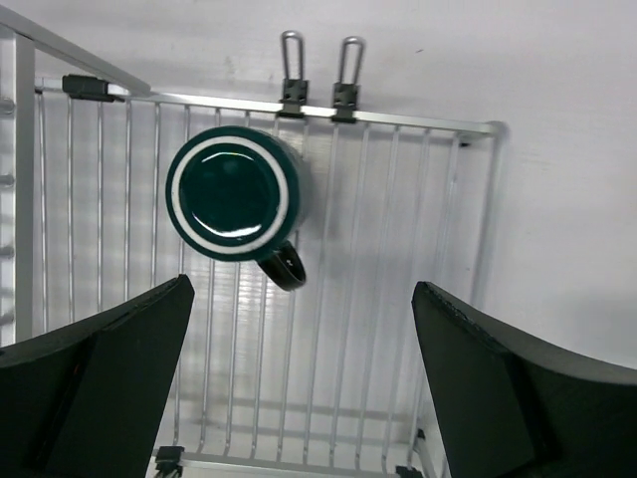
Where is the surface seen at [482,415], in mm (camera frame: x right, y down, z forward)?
(38, 40, 89)

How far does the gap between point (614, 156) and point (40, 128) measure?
52.1 centimetres

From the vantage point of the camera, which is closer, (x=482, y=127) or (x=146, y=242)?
(x=482, y=127)

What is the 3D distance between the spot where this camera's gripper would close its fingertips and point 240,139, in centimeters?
11.2

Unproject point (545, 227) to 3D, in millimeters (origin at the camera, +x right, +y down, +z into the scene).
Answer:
(213, -13, 360)

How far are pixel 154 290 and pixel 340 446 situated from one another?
1.125 ft

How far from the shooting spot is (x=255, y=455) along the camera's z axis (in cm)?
40.2

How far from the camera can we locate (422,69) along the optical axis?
34.0 cm

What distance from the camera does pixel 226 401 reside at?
15.46 inches

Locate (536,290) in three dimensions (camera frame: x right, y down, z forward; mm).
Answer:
(210, 46, 369)

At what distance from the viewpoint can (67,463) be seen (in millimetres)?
78

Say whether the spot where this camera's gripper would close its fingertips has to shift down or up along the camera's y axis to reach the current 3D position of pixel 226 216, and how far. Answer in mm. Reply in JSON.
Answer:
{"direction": "up", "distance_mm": 32}

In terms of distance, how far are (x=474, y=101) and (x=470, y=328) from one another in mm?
304

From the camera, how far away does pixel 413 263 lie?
1.205 feet

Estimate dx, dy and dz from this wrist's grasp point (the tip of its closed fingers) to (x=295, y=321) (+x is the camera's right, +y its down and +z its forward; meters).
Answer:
(-0.015, 0.059, 0.229)

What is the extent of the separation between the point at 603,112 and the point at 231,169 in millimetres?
335

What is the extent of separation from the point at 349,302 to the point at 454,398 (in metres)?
0.27

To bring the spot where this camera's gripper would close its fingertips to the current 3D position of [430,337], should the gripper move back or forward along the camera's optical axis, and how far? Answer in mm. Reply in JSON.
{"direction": "back", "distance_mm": 20}

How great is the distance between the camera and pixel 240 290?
0.37 meters

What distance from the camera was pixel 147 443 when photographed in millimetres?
113

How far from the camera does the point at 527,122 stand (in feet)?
1.13

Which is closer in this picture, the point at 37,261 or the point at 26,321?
the point at 26,321

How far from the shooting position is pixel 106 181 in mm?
360

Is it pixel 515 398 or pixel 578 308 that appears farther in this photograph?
pixel 578 308

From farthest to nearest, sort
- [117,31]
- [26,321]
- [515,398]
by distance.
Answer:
1. [117,31]
2. [26,321]
3. [515,398]

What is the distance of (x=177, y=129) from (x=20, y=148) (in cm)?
20.7

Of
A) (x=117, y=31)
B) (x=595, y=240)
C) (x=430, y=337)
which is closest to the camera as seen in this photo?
(x=430, y=337)
